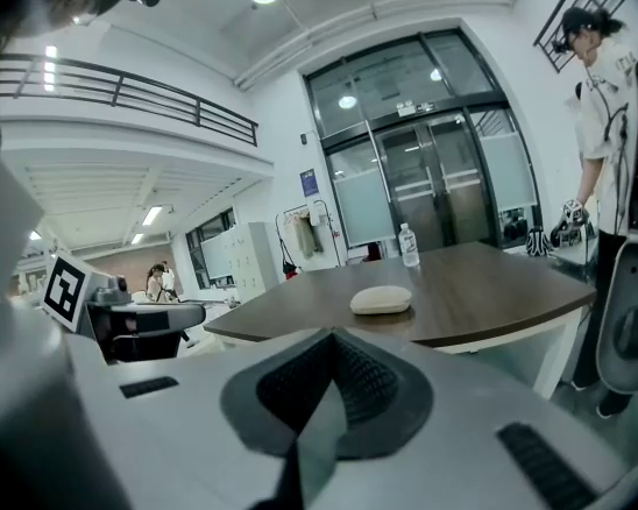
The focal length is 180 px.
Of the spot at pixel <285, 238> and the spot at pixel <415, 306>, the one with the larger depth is the spot at pixel <285, 238>.
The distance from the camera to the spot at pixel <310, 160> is 2.9 m.
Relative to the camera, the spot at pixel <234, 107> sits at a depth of 2.9 m.
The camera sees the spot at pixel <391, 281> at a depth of 0.7 m.
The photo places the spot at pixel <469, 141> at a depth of 1.9 m.
